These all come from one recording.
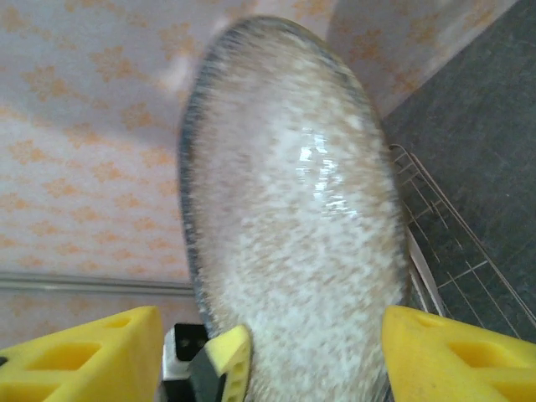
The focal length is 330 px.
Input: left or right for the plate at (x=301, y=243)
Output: right
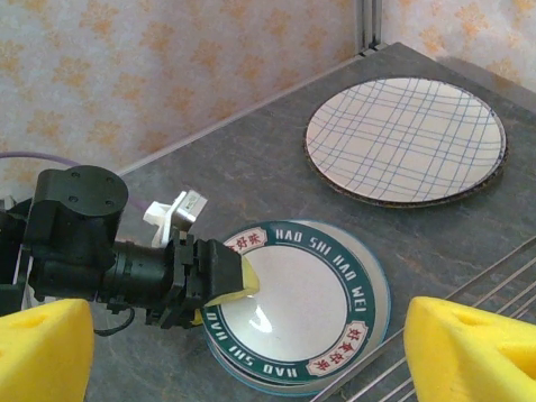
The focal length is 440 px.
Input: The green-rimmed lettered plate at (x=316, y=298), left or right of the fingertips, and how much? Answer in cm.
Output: right 7.2
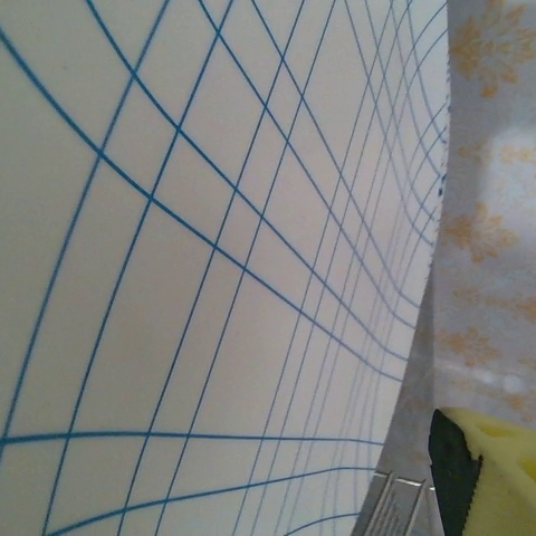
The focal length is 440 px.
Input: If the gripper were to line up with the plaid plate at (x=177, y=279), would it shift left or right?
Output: left
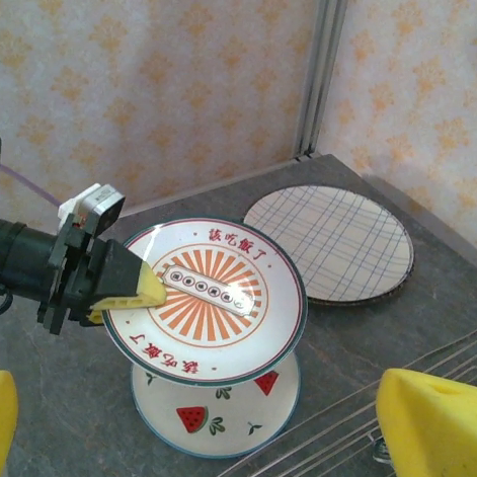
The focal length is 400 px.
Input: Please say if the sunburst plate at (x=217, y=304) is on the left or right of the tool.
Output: right
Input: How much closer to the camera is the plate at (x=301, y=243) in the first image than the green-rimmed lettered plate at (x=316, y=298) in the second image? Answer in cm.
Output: 26.9
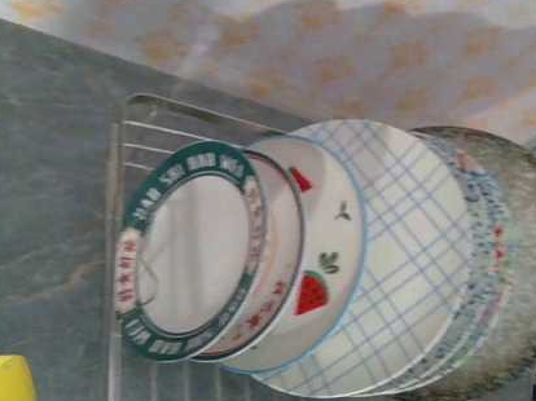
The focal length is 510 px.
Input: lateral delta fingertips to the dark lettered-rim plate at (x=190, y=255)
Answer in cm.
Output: left 7.3
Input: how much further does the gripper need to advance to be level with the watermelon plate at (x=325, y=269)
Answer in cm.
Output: 26.5
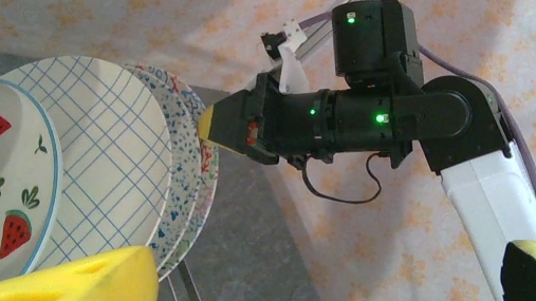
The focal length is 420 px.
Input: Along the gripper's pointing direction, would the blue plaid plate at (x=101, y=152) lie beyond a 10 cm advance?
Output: Yep
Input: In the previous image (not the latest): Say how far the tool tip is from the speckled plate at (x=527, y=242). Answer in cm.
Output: 39.8
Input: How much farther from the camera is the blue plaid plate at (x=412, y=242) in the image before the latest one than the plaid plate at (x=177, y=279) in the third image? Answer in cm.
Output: 31.7
